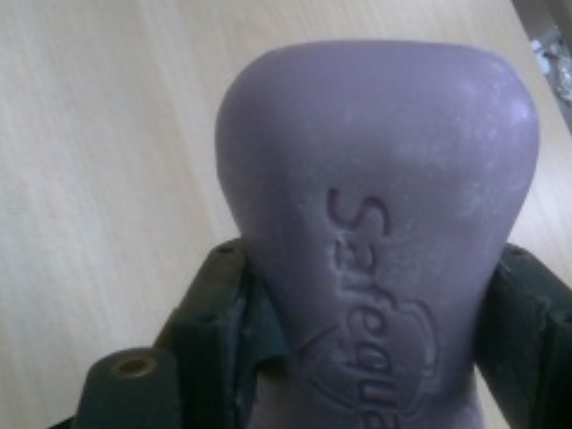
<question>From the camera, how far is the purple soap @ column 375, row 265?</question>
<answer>68 millimeters</answer>
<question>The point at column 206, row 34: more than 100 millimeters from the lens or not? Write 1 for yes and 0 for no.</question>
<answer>1</answer>
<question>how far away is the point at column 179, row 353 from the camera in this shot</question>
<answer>66 millimeters</answer>
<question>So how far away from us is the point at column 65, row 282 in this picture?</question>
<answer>179 millimeters</answer>
